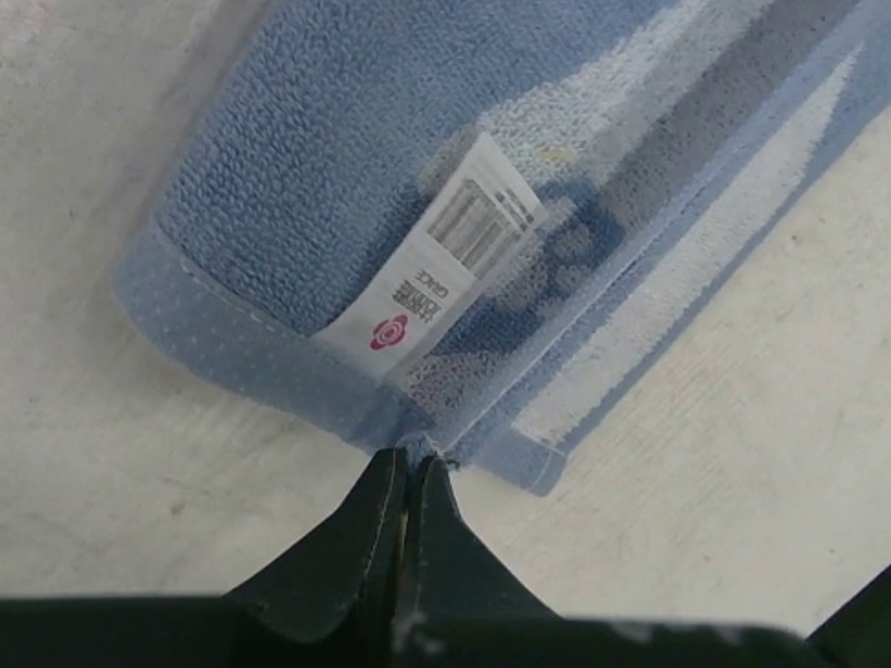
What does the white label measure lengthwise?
Maybe 5.1 cm.
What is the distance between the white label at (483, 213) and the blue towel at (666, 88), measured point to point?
About 4.5 cm, straight-line.
